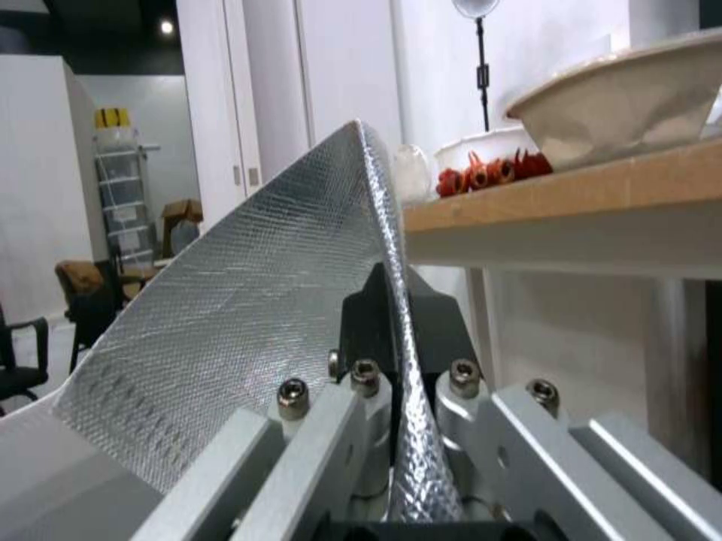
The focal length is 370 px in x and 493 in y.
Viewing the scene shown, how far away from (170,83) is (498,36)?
16.419ft

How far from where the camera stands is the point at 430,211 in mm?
381

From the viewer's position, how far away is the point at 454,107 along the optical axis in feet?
4.255

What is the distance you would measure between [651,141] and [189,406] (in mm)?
397

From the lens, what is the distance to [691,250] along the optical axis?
0.256 meters

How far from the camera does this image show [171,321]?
0.164 meters

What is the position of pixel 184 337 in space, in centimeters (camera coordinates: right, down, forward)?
(-8.2, 2.2, 16.6)

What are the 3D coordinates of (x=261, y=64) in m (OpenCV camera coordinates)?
(-0.353, -0.540, 1.253)

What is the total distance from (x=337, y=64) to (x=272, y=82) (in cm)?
26.9

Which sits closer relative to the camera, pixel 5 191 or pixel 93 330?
pixel 93 330

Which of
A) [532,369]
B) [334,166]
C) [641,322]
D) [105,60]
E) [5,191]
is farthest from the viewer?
[105,60]

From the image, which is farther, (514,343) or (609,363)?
(514,343)

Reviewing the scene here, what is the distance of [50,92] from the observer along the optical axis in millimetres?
2690

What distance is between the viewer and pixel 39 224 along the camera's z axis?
2628 millimetres

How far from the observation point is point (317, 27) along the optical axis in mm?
1345

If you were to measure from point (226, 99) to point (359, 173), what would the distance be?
3.732ft

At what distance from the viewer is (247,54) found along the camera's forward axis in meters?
1.162

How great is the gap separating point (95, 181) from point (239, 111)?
272.0cm

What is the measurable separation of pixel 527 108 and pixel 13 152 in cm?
349.0

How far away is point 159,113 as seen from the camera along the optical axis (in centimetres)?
475.6

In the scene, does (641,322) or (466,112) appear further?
(466,112)

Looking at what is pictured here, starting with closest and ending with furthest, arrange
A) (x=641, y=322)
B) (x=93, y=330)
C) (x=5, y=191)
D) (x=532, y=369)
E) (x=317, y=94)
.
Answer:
1. (x=641, y=322)
2. (x=532, y=369)
3. (x=317, y=94)
4. (x=93, y=330)
5. (x=5, y=191)

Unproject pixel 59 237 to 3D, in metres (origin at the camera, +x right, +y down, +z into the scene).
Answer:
(-2.261, -0.200, 2.686)
